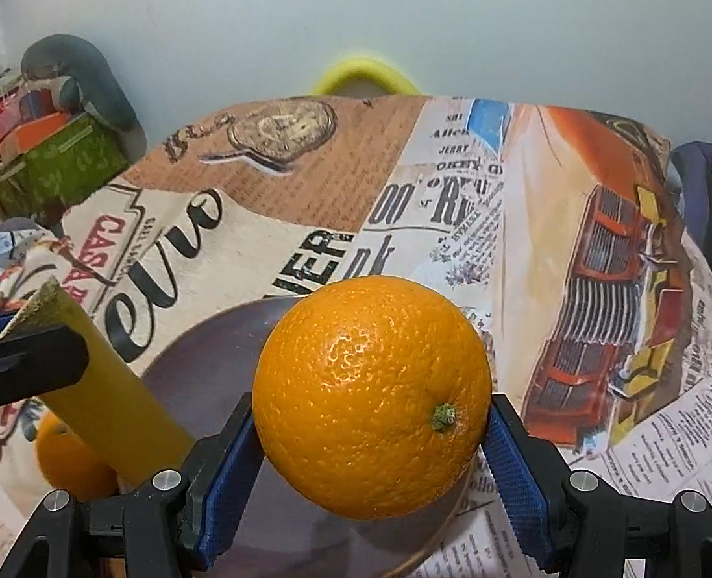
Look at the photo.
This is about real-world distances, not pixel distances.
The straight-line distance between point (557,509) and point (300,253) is 29cm.
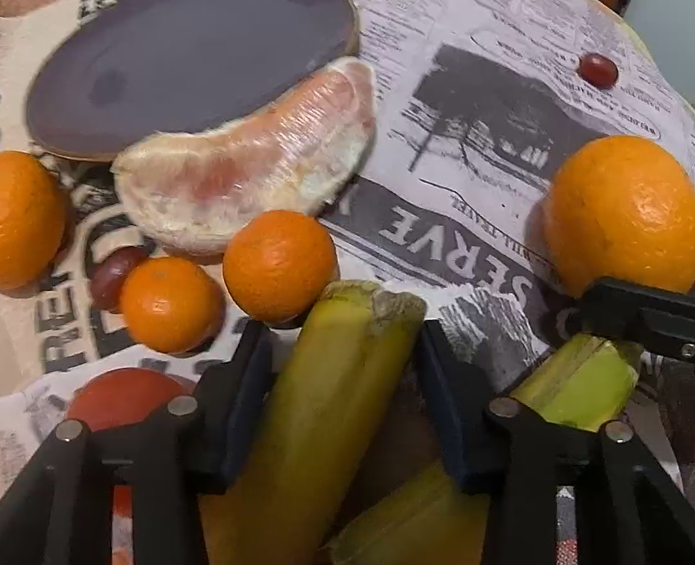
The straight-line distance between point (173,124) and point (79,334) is 9cm.
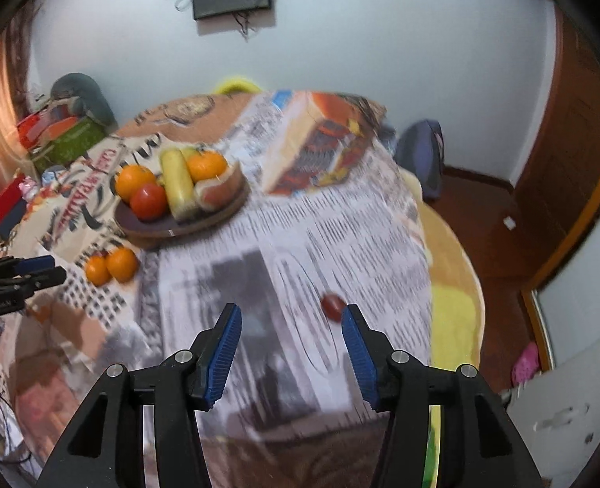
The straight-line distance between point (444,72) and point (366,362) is 155cm.
